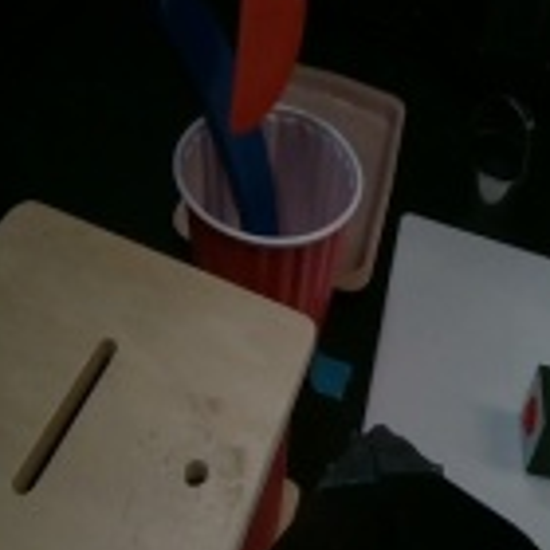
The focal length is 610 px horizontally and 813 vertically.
Q1. Is distance camera to the spot at [335, 418] smaller than 18 centimeters? True or false?
A1. false

Q2. Which one is deeper in the image, the spot at [406, 261] or the spot at [504, 33]?
A2. spot at [504, 33]

Q3. Which is farther from the spot the photo was taken from, the spot at [25, 155] or the spot at [489, 402]?
A3. spot at [25, 155]

Q4. For this image, is the spot at [528, 461] less than 20 centimeters away from the camera? True or false?
A4. false

Q5. is the camera less than 30 centimeters away from the spot at [347, 367]
True or false?
A5. false

Q6. The spot at [25, 155] to the spot at [406, 261], how far, in centimeters? Just the number.
A6. 31.6

